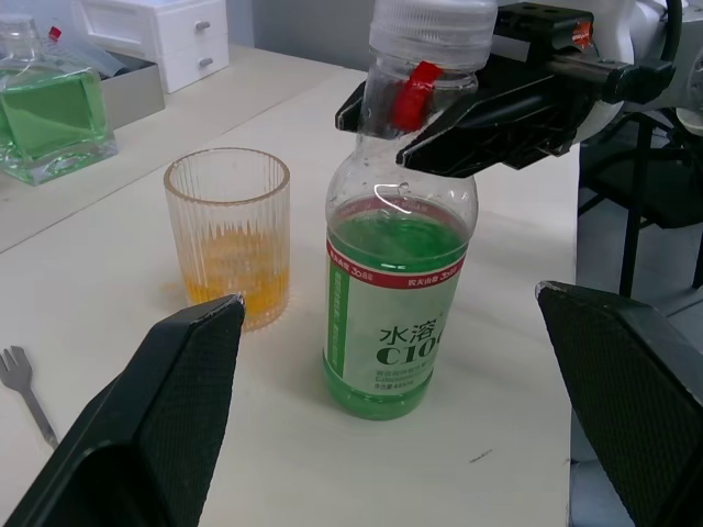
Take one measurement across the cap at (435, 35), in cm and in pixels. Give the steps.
Actual size ≈ 3.9 cm
Opposite edges: (370, 35), (491, 35)
Size in the image = 491 - 370 = 121 px
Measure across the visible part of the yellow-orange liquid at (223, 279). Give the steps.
Actual size ≈ 6.4 cm
Opposite edges: (185, 279), (288, 279)
Size in the image = 288 - 185 = 103 px
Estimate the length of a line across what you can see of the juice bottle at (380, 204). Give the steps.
Actual size ≈ 6.2 cm
Opposite edges: (328, 200), (476, 214)
Size in the image = √((476 - 328)² + (214 - 200)²) = 149 px
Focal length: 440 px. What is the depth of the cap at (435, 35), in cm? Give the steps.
Distance = focal length · actual size / size in the image = 440 · 3.9 / 121 = 14.2 cm
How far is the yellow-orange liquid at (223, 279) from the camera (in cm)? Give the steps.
Distance = focal length · actual size / size in the image = 440 · 6.4 / 103 = 27.3 cm
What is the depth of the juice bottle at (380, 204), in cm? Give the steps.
Distance = focal length · actual size / size in the image = 440 · 6.2 / 149 = 18.3 cm
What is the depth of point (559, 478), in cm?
22.2
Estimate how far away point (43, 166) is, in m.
0.39
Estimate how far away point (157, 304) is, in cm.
29.7
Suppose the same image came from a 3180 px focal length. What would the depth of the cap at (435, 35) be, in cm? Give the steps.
Distance = focal length · actual size / size in the image = 3180 · 3.9 / 121 = 102.5 cm
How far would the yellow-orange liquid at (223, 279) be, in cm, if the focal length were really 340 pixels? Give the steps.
Distance = focal length · actual size / size in the image = 340 · 6.4 / 103 = 21.1 cm
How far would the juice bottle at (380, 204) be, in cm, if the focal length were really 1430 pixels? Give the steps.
Distance = focal length · actual size / size in the image = 1430 · 6.2 / 149 = 59.5 cm
